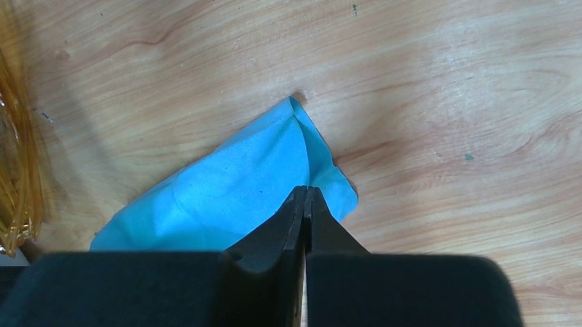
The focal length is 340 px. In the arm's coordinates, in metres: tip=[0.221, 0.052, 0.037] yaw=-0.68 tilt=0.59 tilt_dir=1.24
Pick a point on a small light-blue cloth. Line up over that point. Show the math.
Small light-blue cloth: at (224, 193)
Going straight down, the gripper lands at: (318, 179)
Error right in the picture ≈ -0.047 m
Error up in the picture ≈ -0.010 m
Picture right, in the arm's axes = (cos(yaw), sin(yaw)) = (cos(-0.68), sin(-0.68)) = (0.778, -0.629)
Picture up, in the arm's axes = (-sin(yaw), cos(yaw)) = (0.629, 0.778)
Move = error right × picture right + error up × picture up = -0.047 × (0.778, -0.629) + (-0.010) × (0.629, 0.778) = (-0.043, 0.022) m
Goal = tip + move = (0.221, 0.052) + (-0.043, 0.022) = (0.178, 0.074) m
Distance to move = √((-0.043)² + 0.022²) = 0.048 m
Lined up before the move (within 0.02 m)? 0.048 ≥ 0.02, so no
